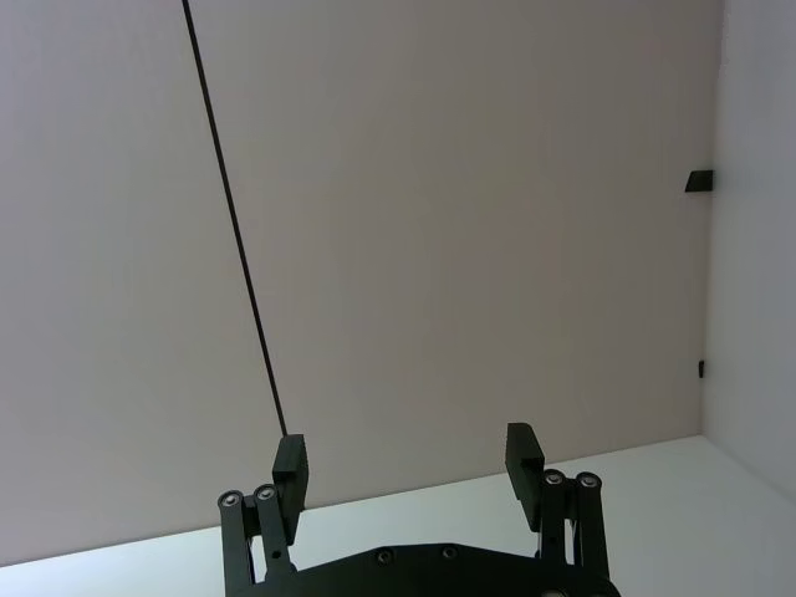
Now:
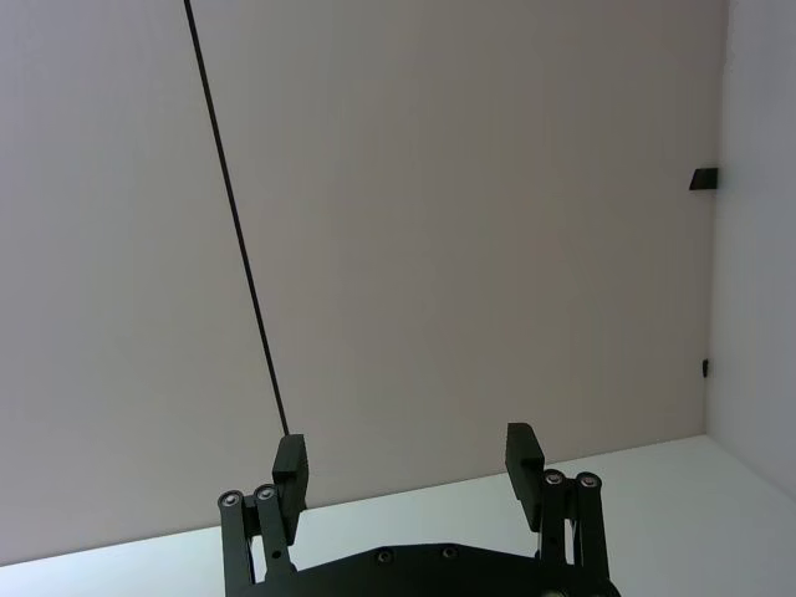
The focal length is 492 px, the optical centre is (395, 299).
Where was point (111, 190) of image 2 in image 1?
[111, 194]
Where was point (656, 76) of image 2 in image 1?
[651, 80]
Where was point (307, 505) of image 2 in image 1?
[307, 505]
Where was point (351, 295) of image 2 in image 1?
[349, 297]
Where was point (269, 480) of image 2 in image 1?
[269, 480]
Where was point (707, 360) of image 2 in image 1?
[703, 361]
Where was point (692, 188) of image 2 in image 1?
[687, 190]
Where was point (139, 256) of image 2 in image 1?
[139, 260]
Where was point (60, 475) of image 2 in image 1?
[61, 477]
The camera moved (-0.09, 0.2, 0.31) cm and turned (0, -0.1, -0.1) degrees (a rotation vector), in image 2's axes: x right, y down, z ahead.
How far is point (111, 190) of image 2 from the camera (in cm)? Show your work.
Same point in image 1: (111, 194)
Lens distortion: small
With the camera's turn undone = (111, 194) rotated by (0, 0.1, 0.1) degrees = (112, 194)
Shift in y = 194 - 190 = 4 px, too small to triangulate
Depth by eye ~ 38.3 cm
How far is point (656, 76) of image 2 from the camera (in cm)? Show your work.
Same point in image 1: (651, 80)
Lens distortion: small
With the camera's turn undone = (651, 80) rotated by (0, 0.1, 0.1) degrees = (652, 80)
Shift in x = 652 - 656 = -4 px, too small to triangulate
Depth by eye ~ 40.1 cm
